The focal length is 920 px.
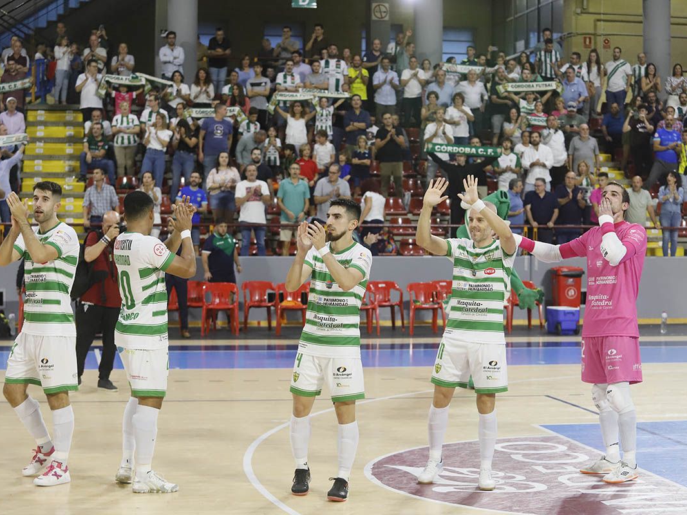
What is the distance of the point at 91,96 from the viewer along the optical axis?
20999 mm

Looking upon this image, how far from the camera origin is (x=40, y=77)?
2338cm

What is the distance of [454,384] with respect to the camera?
7.32 metres

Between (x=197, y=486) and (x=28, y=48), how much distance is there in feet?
80.5

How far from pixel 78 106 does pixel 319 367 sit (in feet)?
59.9

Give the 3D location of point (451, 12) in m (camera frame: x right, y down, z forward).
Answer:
(4.19, -9.49, 35.60)

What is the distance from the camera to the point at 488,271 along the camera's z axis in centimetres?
742

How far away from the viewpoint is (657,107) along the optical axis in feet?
74.9

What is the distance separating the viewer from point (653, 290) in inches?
788

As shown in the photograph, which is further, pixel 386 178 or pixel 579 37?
pixel 579 37

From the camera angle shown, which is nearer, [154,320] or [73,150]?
[154,320]

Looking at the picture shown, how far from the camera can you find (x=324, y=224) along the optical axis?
17.4 metres

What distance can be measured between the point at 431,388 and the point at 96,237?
4656 mm

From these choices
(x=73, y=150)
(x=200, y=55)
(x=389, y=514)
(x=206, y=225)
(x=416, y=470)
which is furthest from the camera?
(x=200, y=55)

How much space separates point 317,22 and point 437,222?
1615 centimetres

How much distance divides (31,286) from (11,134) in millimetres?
13938

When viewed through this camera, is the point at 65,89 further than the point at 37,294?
Yes

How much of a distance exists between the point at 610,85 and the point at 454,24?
13029 millimetres

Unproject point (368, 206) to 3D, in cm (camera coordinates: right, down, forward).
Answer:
(48, -97, 1765)

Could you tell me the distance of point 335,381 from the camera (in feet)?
22.6

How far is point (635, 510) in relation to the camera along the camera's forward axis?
6.62 metres

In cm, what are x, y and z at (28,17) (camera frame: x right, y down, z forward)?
(-1017, -773, 2968)

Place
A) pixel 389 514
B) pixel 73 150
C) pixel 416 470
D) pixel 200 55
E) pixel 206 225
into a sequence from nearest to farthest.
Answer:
pixel 389 514 < pixel 416 470 < pixel 206 225 < pixel 73 150 < pixel 200 55
